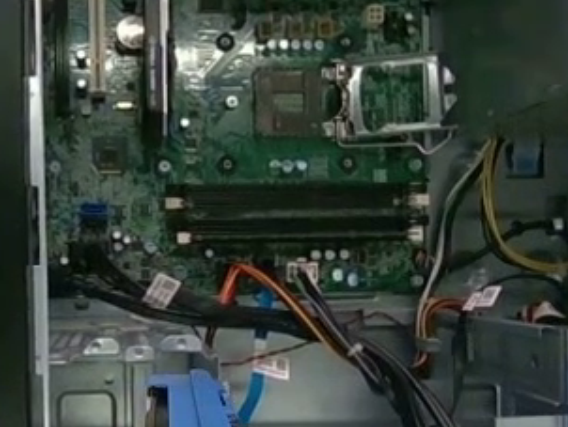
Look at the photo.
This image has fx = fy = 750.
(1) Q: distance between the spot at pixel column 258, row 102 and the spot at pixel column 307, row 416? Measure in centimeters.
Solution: 20 centimeters
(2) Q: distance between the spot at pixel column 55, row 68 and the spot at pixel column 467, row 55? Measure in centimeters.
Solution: 24 centimeters
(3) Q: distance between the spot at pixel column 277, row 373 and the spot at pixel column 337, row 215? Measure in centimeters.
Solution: 11 centimeters
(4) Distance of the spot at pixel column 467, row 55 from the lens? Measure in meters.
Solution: 0.46 meters
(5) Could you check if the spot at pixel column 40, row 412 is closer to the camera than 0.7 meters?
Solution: yes
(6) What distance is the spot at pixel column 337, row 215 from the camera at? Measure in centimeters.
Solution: 47 centimeters
